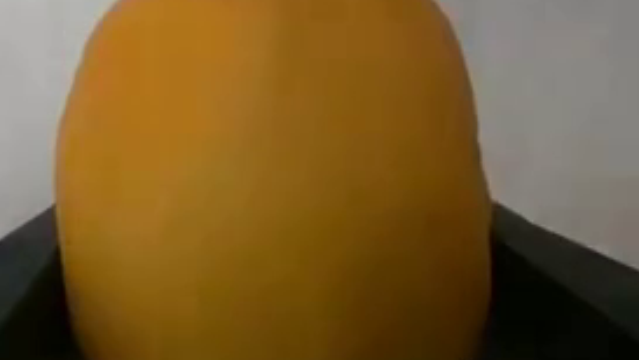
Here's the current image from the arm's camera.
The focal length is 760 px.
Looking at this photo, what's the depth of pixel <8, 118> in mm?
252
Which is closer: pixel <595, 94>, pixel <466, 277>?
pixel <466, 277>
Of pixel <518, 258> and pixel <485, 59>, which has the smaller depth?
pixel <518, 258>
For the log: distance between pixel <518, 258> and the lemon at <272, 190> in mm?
31
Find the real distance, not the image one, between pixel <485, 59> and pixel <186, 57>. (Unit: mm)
158
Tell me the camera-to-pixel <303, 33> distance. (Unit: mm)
84
